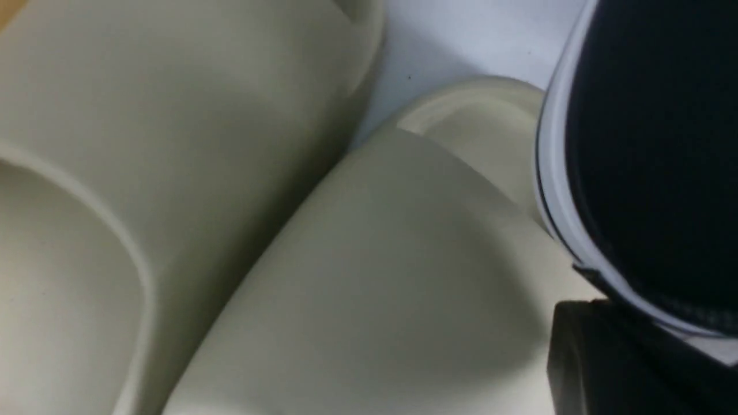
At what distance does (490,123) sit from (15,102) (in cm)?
13.0

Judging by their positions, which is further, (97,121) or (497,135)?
(497,135)

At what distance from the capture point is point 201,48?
0.14m

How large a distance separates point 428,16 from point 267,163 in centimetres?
8.8

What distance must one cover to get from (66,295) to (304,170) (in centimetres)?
8.6

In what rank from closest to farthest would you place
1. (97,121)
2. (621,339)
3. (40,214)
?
1. (621,339)
2. (97,121)
3. (40,214)

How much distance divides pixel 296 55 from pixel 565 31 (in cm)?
10.0

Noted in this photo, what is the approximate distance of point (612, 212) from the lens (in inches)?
3.80

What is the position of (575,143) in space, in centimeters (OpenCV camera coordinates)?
(3.7, -1.2, 9.5)

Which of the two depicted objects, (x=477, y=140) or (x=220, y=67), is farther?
(x=477, y=140)

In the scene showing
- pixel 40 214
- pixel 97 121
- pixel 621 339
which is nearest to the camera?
pixel 621 339

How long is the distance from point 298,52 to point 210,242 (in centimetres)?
5.9

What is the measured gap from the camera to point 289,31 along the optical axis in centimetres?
14.6

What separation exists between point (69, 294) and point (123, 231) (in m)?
0.06

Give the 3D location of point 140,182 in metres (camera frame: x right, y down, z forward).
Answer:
(-0.055, -0.007, 0.125)

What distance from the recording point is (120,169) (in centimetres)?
12.4

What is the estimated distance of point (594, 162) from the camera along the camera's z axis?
0.313 ft

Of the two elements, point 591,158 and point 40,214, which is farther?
point 40,214

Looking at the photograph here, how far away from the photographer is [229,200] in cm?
13.8

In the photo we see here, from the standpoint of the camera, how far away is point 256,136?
0.14 m

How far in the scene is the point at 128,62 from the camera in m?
0.13

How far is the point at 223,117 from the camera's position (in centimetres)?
13.7

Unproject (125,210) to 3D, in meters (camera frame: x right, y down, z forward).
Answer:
(-0.057, 0.000, 0.123)
